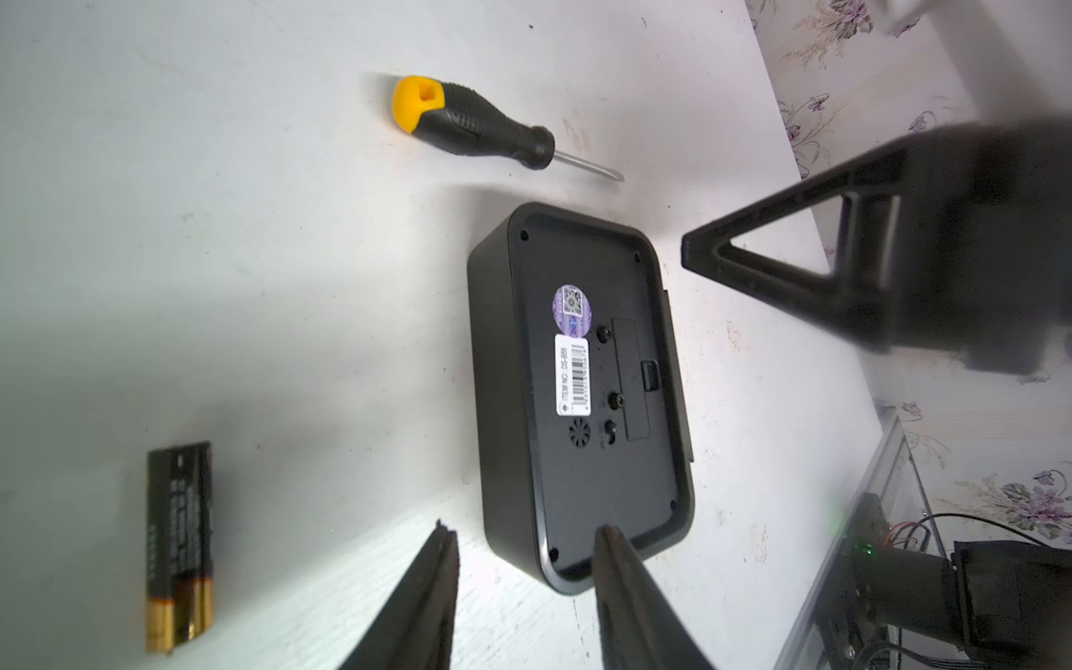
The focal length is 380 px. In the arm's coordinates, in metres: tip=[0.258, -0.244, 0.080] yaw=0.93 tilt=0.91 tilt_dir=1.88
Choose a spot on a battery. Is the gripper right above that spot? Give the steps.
Battery: at (180, 466)
Going straight down, the gripper lands at: (422, 498)
Offset right in the picture ≈ -0.074 m
Offset up in the picture ≈ 0.017 m
Picture right, in the arm's axes = (cos(yaw), sin(yaw)) = (cos(0.93), sin(0.93)) = (0.598, 0.802)
Picture up, in the arm's axes = (-sin(yaw), cos(yaw)) = (-0.802, 0.598)
Move = offset right · picture right + offset up · picture up = -0.074 · (0.598, 0.802) + 0.017 · (-0.802, 0.598) = (-0.058, -0.049) m
Target = tip + move = (0.258, -0.244) + (-0.058, -0.049) = (0.200, -0.293) m
Length of the move = √((-0.058)² + (-0.049)²) = 0.076 m
Lined up (within 0.02 m)? 0.076 ≥ 0.02, so no
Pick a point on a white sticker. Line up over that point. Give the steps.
White sticker: at (571, 347)
Going straight down, the gripper lands at: (422, 498)
Offset right in the picture ≈ 0.049 m
Offset up in the picture ≈ 0.058 m
Picture right, in the arm's axes = (cos(yaw), sin(yaw)) = (cos(0.93), sin(0.93)) = (0.598, 0.802)
Picture up, in the arm's axes = (-sin(yaw), cos(yaw)) = (-0.802, 0.598)
Move = offset right · picture right + offset up · picture up = 0.049 · (0.598, 0.802) + 0.058 · (-0.802, 0.598) = (-0.017, 0.074) m
Target = tip + move = (0.258, -0.244) + (-0.017, 0.074) = (0.241, -0.170) m
Length of the move = √((-0.017)² + 0.074²) = 0.076 m
Lined up to begin with (within 0.02 m)? 0.076 ≥ 0.02, so no
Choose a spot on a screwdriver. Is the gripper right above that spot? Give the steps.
Screwdriver: at (441, 113)
Going straight down, the gripper lands at: (422, 498)
Offset right in the picture ≈ -0.010 m, after correcting for the viewing angle (in raw pixels, the point is right of the landing spot)
Offset up in the picture ≈ 0.149 m
Picture right, in the arm's axes = (cos(yaw), sin(yaw)) = (cos(0.93), sin(0.93)) = (0.598, 0.802)
Picture up, in the arm's axes = (-sin(yaw), cos(yaw)) = (-0.802, 0.598)
Move = offset right · picture right + offset up · picture up = -0.010 · (0.598, 0.802) + 0.149 · (-0.802, 0.598) = (-0.125, 0.081) m
Target = tip + move = (0.258, -0.244) + (-0.125, 0.081) = (0.133, -0.163) m
Length of the move = √((-0.125)² + 0.081²) = 0.149 m
Lined up (within 0.02 m)? 0.149 ≥ 0.02, so no
